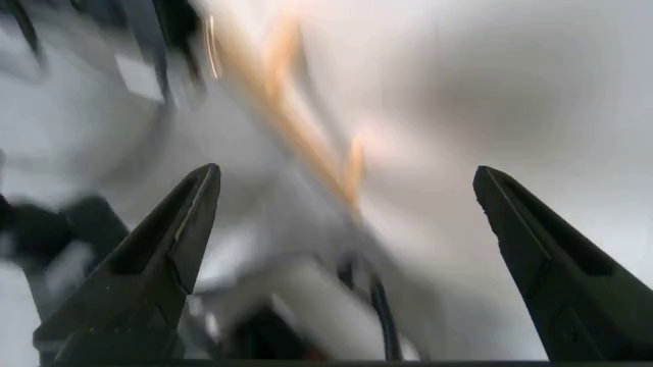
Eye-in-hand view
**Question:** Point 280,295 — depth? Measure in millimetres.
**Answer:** Roughly 593 millimetres

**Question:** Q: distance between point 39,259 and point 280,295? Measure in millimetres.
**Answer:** Roughly 346 millimetres

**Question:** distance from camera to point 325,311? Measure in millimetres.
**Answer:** Roughly 557 millimetres

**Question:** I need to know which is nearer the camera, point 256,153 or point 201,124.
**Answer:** Point 201,124

